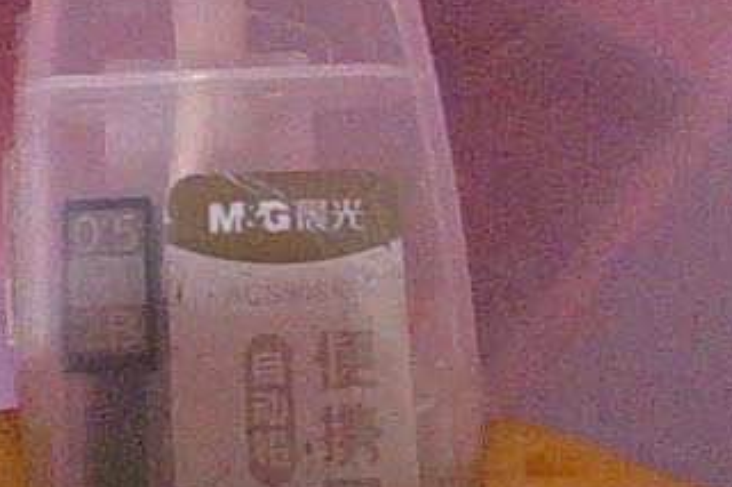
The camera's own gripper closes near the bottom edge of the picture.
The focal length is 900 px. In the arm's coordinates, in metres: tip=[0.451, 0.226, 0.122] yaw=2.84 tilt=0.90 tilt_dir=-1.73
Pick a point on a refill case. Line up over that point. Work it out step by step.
Refill case: pixel (234, 270)
Spot straight below the gripper: (251, 471)
Offset right in the picture ≈ 0.002 m
Offset up in the picture ≈ 0.015 m
Picture right, in the arm's axes = (cos(yaw), sin(yaw)) = (cos(2.84), sin(2.84)) = (-0.955, 0.297)
Picture up, in the arm's axes = (-sin(yaw), cos(yaw)) = (-0.297, -0.955)
Move = offset right * picture right + offset up * picture up = 0.002 * (-0.955, 0.297) + 0.015 * (-0.297, -0.955) = (-0.006, -0.014) m
New position = tip + move = (0.451, 0.226) + (-0.006, -0.014) = (0.445, 0.212) m
Distance to move = sqrt((-0.006)^2 + (-0.014)^2) = 0.015 m
Lined up before the move (within 0.02 m)? 0.015 < 0.02, so yes
